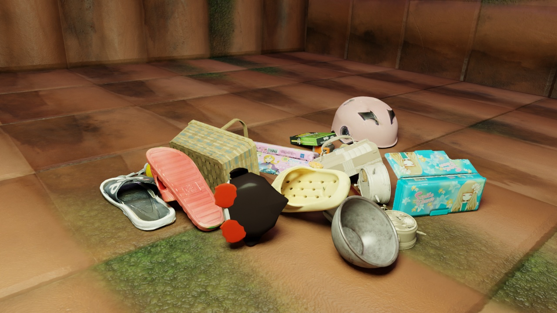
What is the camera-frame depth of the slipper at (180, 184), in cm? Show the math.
Opposite edges: (158, 146), (208, 230)
Actual span across the view ~ 22.2 cm
Span in pixels = sqrt((208 - 158)**2 + (230 - 146)**2) = 98 px
Focal length ~ 400 px
Depth = focal length * actual span / span in pixels = 400 * 22.2 / 98 = 90.6 cm
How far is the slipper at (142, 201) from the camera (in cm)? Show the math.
Opposite edges: (117, 176), (167, 225)
Actual span across the view ~ 16.3 cm
Span in pixels = sqrt((167 - 117)**2 + (225 - 176)**2) = 70 px
Depth = focal length * actual span / span in pixels = 400 * 16.3 / 70 = 93.1 cm
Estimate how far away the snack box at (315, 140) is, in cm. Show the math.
Opposite edges: (290, 136), (335, 136)
Actual span across the view ~ 15.1 cm
Span in pixels = 335 - 290 = 45 px
Depth = focal length * actual span / span in pixels = 400 * 15.1 / 45 = 134.2 cm
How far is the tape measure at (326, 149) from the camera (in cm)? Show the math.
Opposite edges: (312, 151), (334, 147)
Actual span across the view ~ 7.4 cm
Span in pixels = sqrt((334 - 312)**2 + (151 - 147)**2) = 22 px
Depth = focal length * actual span / span in pixels = 400 * 7.4 / 22 = 134.5 cm
